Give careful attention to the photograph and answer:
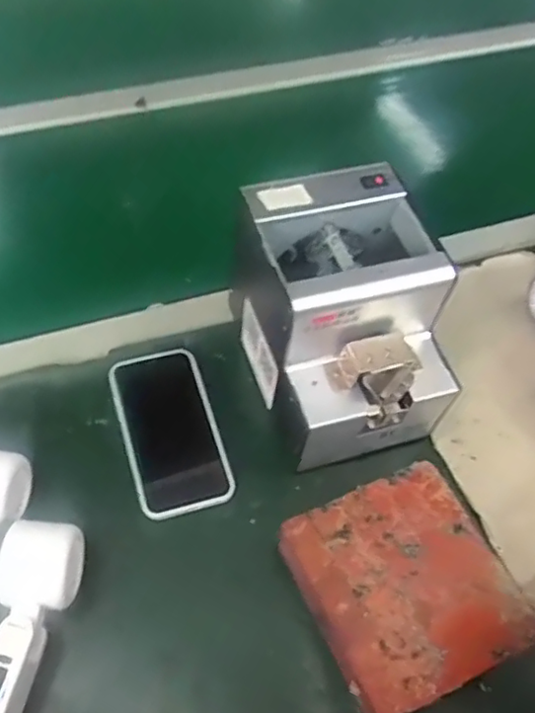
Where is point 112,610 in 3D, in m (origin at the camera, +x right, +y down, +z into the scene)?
(-0.109, 0.178, 0.410)

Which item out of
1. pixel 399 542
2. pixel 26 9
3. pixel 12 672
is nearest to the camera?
pixel 12 672

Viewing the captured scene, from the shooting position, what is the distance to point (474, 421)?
53.8 cm

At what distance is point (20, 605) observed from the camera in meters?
0.377

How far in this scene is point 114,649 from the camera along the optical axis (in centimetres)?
39.9

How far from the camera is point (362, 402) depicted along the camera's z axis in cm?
44.6

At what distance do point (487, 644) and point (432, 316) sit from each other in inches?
9.17

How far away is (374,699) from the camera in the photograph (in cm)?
36.3

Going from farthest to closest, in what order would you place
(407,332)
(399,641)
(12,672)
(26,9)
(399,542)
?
1. (26,9)
2. (407,332)
3. (399,542)
4. (399,641)
5. (12,672)

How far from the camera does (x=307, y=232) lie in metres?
0.479

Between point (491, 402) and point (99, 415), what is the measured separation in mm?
340

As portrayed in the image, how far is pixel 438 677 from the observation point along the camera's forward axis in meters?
0.373

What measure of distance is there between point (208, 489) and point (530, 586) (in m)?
0.256

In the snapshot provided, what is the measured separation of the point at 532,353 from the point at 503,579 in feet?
0.810

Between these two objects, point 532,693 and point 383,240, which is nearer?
point 532,693

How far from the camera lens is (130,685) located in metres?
0.389

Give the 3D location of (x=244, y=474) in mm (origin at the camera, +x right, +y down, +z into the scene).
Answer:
(-19, 94, 479)

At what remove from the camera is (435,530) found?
0.433m

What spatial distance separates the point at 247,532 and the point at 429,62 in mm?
732

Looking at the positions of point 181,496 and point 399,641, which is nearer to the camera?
point 399,641

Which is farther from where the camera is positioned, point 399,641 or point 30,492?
point 30,492

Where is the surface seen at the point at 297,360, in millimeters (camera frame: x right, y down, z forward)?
(22, 4, 448)

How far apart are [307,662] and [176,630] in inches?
3.68
